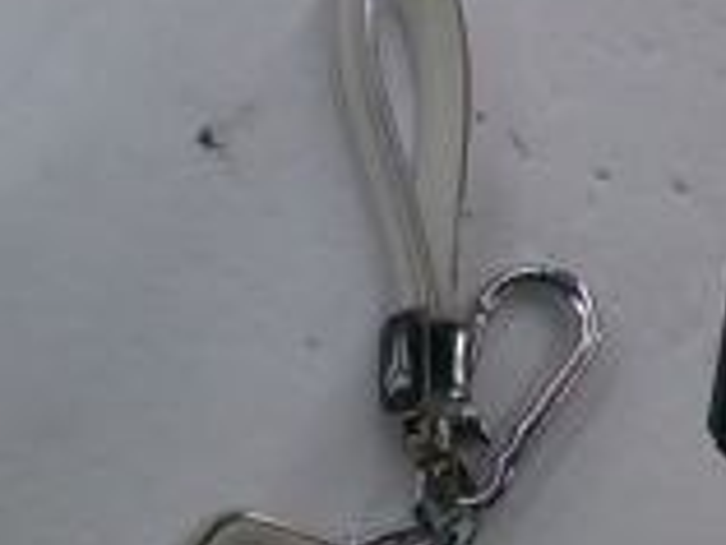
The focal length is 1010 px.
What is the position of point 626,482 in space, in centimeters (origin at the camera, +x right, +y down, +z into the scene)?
(4.4, 3.6, 18.0)

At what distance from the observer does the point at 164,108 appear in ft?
0.63

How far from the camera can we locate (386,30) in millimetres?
199

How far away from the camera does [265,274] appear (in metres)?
0.18

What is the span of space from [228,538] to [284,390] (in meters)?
0.03

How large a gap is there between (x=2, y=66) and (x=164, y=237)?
0.05m

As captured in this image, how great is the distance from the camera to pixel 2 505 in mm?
170

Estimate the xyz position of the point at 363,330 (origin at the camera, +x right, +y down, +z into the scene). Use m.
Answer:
(-0.001, 0.010, 0.183)

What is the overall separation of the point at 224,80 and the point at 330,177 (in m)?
0.03

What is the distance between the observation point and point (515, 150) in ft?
0.64

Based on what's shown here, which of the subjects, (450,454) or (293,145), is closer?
(450,454)

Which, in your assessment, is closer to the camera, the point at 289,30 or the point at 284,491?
the point at 284,491

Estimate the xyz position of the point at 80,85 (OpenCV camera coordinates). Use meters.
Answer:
(-0.056, -0.037, 0.191)

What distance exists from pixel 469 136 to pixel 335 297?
0.134 feet

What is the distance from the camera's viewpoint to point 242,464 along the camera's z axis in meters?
0.18

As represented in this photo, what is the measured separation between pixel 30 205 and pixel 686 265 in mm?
122

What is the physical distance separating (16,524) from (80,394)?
0.081ft

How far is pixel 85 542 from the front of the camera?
17.0 centimetres

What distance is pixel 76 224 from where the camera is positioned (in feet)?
0.60

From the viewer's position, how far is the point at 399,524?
0.575 feet
